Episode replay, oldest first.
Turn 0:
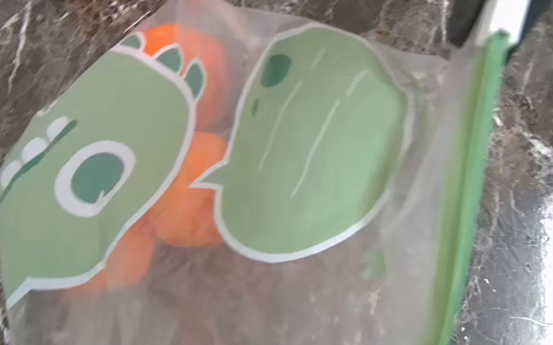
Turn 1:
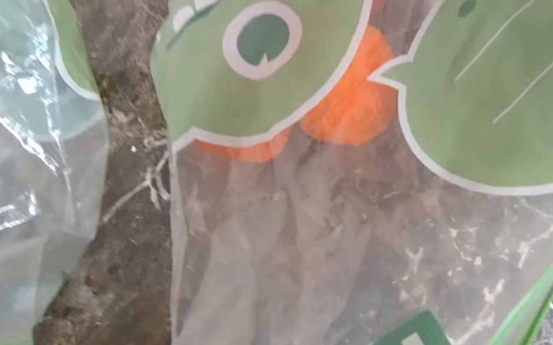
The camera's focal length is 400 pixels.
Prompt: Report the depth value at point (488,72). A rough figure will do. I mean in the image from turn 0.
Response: I'd say 0.10 m.

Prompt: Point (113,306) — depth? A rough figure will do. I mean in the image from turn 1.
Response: About 0.30 m from the camera.

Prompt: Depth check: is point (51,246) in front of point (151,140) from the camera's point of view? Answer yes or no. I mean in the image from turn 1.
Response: yes

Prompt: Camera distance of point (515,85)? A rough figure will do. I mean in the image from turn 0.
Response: Depth: 0.28 m.

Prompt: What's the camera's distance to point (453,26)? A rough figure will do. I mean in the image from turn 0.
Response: About 0.11 m from the camera.

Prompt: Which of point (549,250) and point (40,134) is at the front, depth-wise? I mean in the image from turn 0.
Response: Point (549,250) sits closer.

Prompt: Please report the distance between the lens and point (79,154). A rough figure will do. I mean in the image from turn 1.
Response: Roughly 0.33 m from the viewpoint.

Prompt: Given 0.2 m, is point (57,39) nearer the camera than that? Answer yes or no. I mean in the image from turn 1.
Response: no

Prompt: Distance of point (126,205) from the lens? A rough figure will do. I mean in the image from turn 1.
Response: About 0.33 m.

